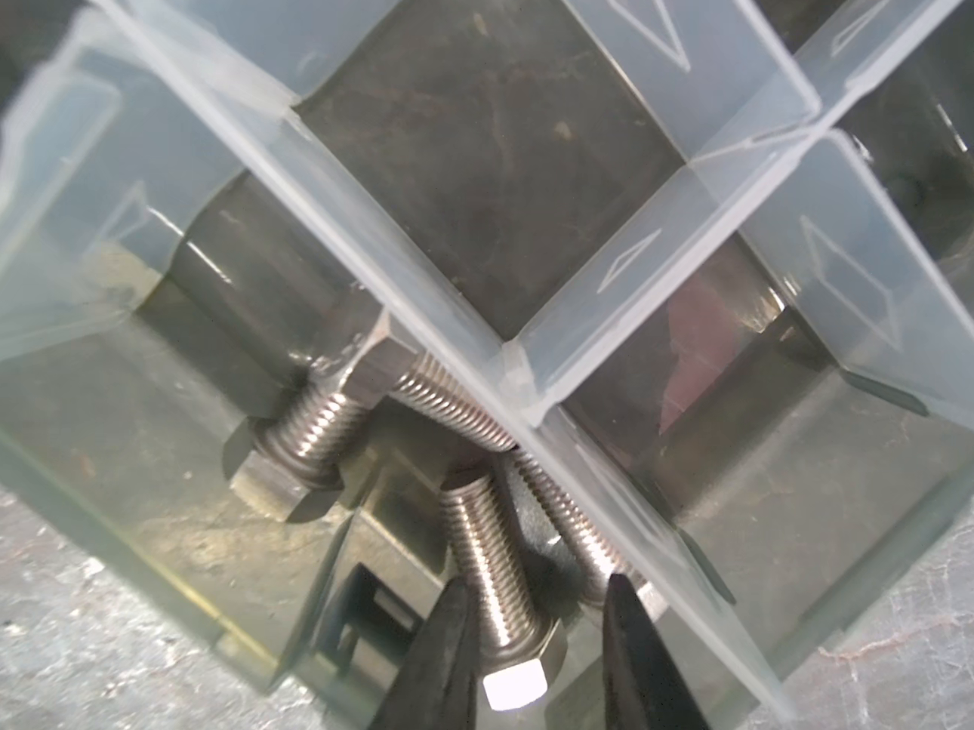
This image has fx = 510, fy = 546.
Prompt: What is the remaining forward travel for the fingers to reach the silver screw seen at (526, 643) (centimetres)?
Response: 1.5

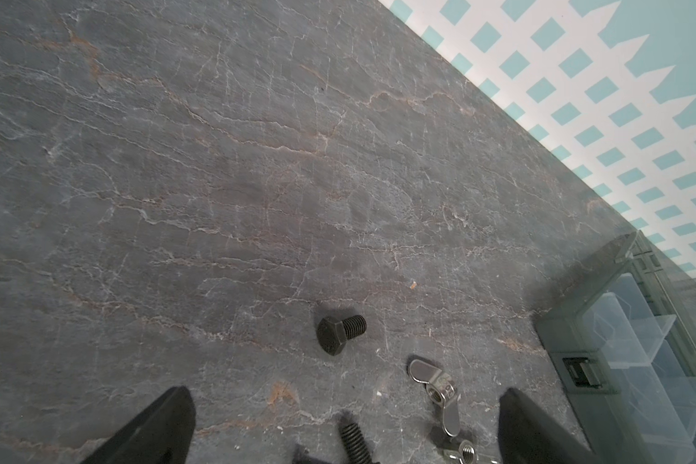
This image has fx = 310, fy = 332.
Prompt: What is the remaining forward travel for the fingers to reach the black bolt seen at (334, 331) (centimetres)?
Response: 9.4

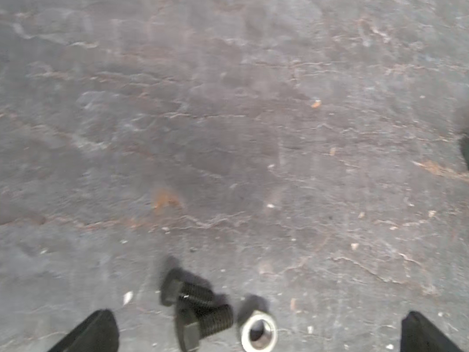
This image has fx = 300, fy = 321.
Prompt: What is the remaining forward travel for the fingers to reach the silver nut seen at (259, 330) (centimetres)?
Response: 6.7

